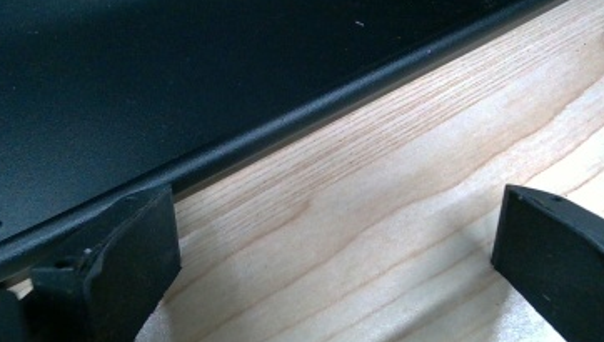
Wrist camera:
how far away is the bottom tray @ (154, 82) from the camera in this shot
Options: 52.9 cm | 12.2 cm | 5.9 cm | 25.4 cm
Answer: 12.2 cm
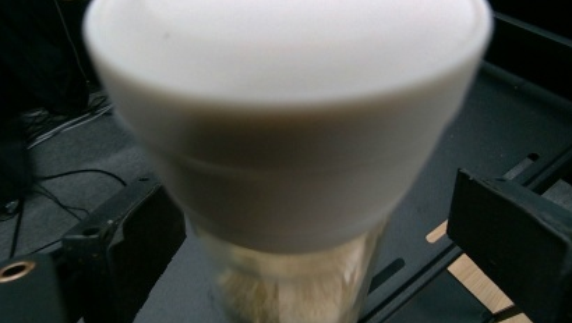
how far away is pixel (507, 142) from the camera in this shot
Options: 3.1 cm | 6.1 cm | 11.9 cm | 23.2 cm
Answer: 23.2 cm
